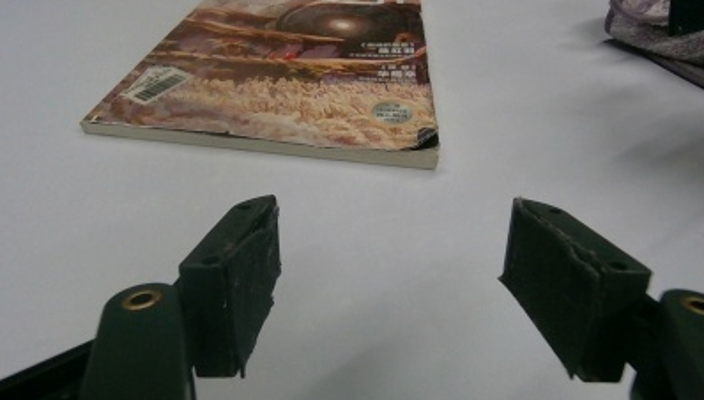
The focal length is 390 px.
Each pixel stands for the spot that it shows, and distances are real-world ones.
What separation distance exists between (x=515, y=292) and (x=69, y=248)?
16.5 centimetres

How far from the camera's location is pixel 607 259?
0.068 meters

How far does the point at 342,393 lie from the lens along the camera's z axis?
124 mm

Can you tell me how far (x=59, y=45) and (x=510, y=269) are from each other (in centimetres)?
32.4

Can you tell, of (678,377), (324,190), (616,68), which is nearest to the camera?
(678,377)

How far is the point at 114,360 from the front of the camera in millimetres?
53

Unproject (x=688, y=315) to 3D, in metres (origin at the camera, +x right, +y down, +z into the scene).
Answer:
(0.054, 0.018, 0.060)

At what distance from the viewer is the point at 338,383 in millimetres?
126

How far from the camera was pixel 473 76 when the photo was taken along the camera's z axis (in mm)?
284

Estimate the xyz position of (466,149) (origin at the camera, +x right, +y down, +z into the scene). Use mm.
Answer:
(66, -29, 221)

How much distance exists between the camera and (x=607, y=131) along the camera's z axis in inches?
9.69

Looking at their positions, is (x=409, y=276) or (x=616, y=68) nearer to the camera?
(x=409, y=276)

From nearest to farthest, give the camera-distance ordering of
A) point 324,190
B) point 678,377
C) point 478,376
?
point 678,377, point 478,376, point 324,190

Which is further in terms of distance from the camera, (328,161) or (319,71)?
(319,71)

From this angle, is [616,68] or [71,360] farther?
[616,68]

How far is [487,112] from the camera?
0.250 meters

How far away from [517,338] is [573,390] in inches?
0.91

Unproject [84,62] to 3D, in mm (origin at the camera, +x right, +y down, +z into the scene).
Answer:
(-178, -91, 255)

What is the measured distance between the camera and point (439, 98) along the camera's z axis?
10.18 inches

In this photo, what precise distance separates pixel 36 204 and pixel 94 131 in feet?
0.170

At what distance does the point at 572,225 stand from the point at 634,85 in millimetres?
294

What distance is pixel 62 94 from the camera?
8.95 inches
